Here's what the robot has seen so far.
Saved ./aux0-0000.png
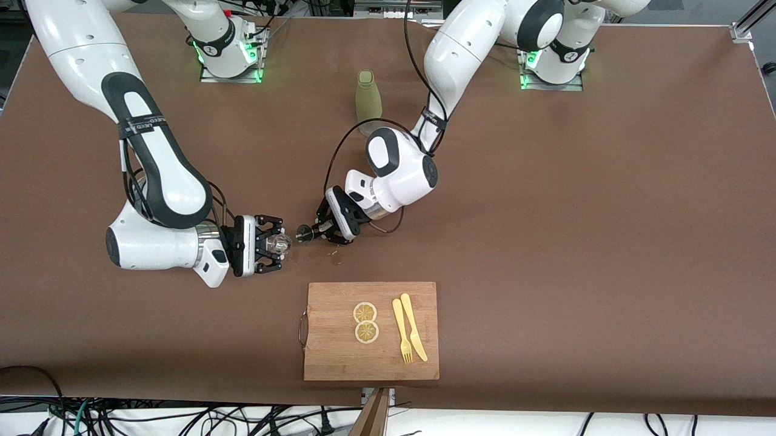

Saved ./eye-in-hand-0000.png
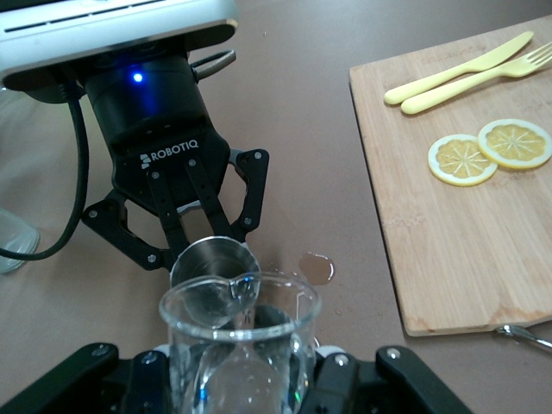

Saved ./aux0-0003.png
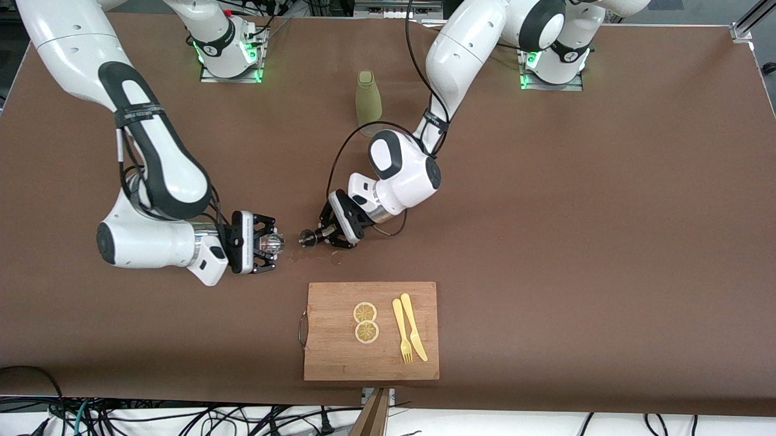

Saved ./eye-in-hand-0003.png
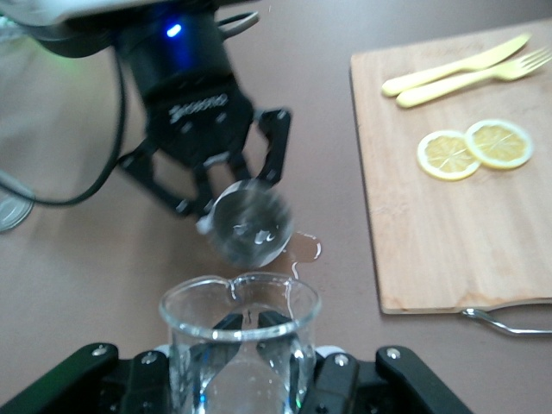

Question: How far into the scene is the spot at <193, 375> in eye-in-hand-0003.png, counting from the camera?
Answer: It's roughly 101 mm from the lens.

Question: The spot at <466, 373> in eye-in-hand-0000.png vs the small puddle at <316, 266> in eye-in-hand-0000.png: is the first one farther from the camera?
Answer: no

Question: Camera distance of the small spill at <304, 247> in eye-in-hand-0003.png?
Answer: About 331 mm from the camera.

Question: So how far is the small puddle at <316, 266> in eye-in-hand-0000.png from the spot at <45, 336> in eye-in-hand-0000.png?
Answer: Roughly 303 mm.

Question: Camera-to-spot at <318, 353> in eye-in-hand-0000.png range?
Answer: 118 mm or so.

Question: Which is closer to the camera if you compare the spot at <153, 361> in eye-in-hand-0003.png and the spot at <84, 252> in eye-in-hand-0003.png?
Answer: That would be the spot at <153, 361> in eye-in-hand-0003.png.

